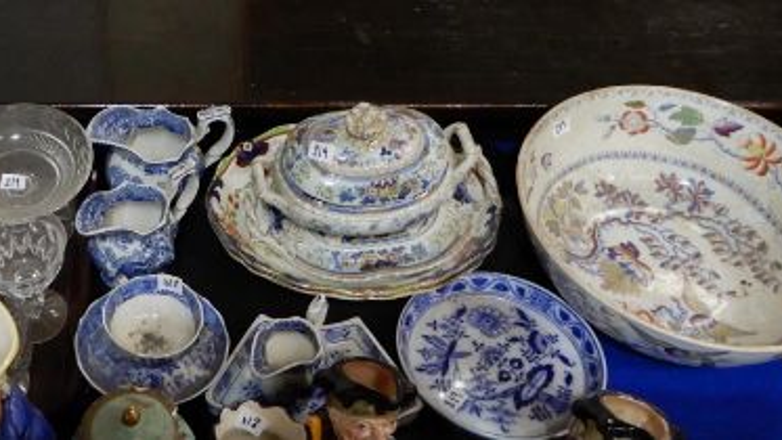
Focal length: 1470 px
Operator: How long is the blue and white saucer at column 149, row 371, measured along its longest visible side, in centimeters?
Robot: approx. 13.4 centimeters
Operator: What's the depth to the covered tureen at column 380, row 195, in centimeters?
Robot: approx. 135.2 centimeters
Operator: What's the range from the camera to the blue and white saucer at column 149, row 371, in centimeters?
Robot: approx. 130.6 centimeters
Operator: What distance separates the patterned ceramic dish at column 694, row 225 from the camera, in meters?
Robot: approx. 1.496 meters
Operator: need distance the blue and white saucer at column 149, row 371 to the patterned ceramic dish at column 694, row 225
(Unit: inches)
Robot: approx. 23.6 inches
